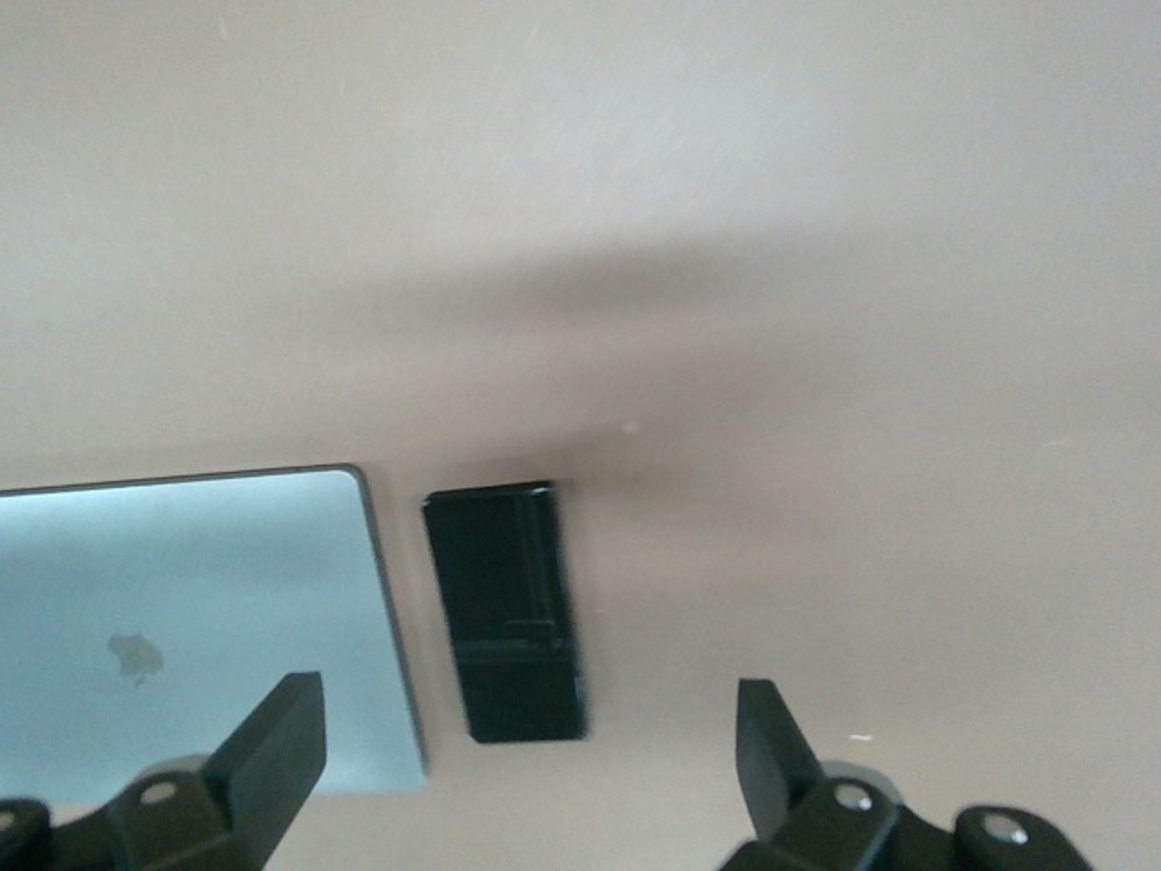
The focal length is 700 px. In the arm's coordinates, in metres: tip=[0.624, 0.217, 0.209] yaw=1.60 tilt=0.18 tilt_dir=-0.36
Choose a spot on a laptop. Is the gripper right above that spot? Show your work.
Laptop: pixel (184, 619)
Going straight down, the gripper lands at: (588, 440)
Offset right in the picture ≈ -0.232 m
Offset up in the picture ≈ -0.106 m
Picture right, in the arm's axes = (cos(yaw), sin(yaw)) = (cos(1.60), sin(1.60)) = (-0.029, 1.000)
Picture up, in the arm's axes = (-sin(yaw), cos(yaw)) = (-1.000, -0.029)
Move = offset right × picture right + offset up × picture up = -0.232 × (-0.029, 1.000) + (-0.106) × (-1.000, -0.029) = (0.113, -0.229) m
Target = tip + move = (0.624, 0.217) + (0.113, -0.229) = (0.737, -0.012) m
Length of the move = √(0.113² + (-0.229)²) = 0.255 m
Lined up (within 0.02 m)? 0.255 ≥ 0.02, so no
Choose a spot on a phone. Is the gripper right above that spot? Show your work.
Phone: pixel (505, 616)
Going straight down, the gripper lands at: (588, 440)
Offset right in the picture ≈ -0.046 m
Offset up in the picture ≈ -0.100 m
Picture right, in the arm's axes = (cos(yaw), sin(yaw)) = (cos(1.60), sin(1.60)) = (-0.029, 1.000)
Picture up, in the arm's axes = (-sin(yaw), cos(yaw)) = (-1.000, -0.029)
Move = offset right × picture right + offset up × picture up = -0.046 × (-0.029, 1.000) + (-0.100) × (-1.000, -0.029) = (0.101, -0.043) m
Target = tip + move = (0.624, 0.217) + (0.101, -0.043) = (0.725, 0.174) m
Length of the move = √(0.101² + (-0.043)²) = 0.110 m
Lined up (within 0.02 m)? 0.110 ≥ 0.02, so no
